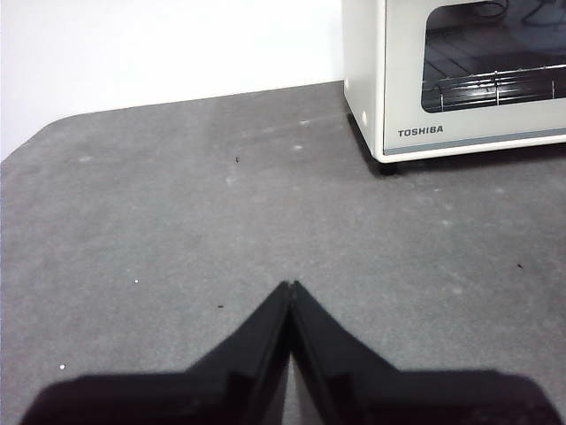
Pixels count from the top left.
(1) Tell me how far it is between the point at (300,229) and the point at (301,148).
(1) 16.7 cm
(2) 34.8 cm
Solution: (1)
(2) Determine the distance from the point at (542,147) to the point at (65,309).
(1) 172.8 cm
(2) 329.7 cm
(3) 90.6 cm
(4) 47.5 cm
Solution: (4)
(3) Okay, how far behind the point at (479,277) does the point at (542,147) sit?
(1) 146.0 cm
(2) 31.0 cm
(3) 14.3 cm
(4) 67.3 cm
Solution: (3)
(4) In this photo, does the point at (301,148) lie less than 70 cm from the point the shot was taken from?
(1) Yes
(2) No
Solution: (1)
(5) ok so the point at (65,309) and the point at (110,246), which one is further away from the camera in this shot
(1) the point at (110,246)
(2) the point at (65,309)
Solution: (1)
(6) What is the distance between the point at (479,277) and the point at (452,98), measured point to point?
(1) 7.7 cm
(2) 3.6 cm
(3) 16.4 cm
Solution: (3)
(7) Need depth of the point at (300,229) from the camera.
(1) 9.1 cm
(2) 17.9 cm
(3) 69.6 cm
(4) 35.3 cm
Solution: (4)
(8) Depth of the point at (452,98) from the viewer?
(1) 35.7 cm
(2) 17.8 cm
Solution: (1)
